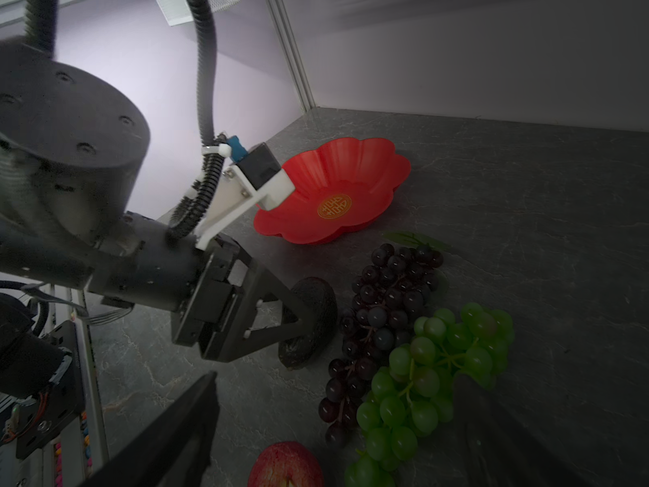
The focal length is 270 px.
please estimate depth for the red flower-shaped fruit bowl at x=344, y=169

0.503 m

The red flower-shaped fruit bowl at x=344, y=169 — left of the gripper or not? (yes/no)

No

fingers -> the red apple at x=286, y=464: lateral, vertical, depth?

Left 0.032 m / down 0.137 m / forward 0.043 m

